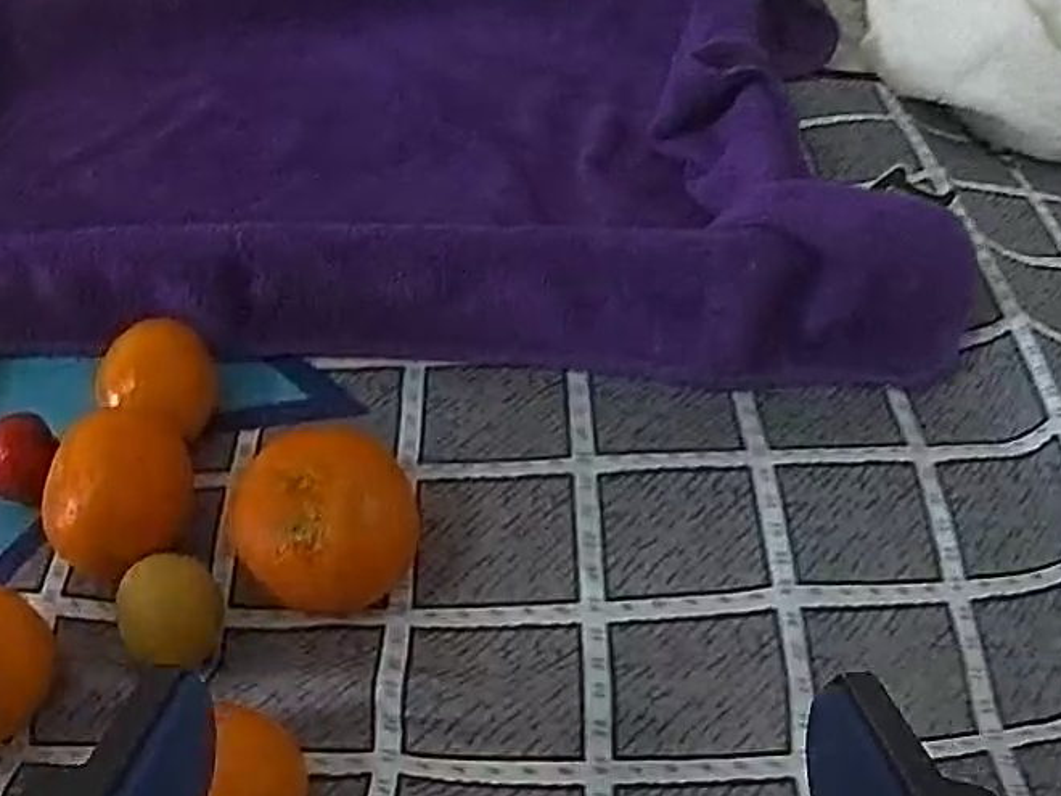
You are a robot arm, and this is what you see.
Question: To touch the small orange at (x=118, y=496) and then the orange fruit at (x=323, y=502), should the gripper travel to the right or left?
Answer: right

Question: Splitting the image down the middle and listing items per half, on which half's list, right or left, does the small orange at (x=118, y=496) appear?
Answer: left

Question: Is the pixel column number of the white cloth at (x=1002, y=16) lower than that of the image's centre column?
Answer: no

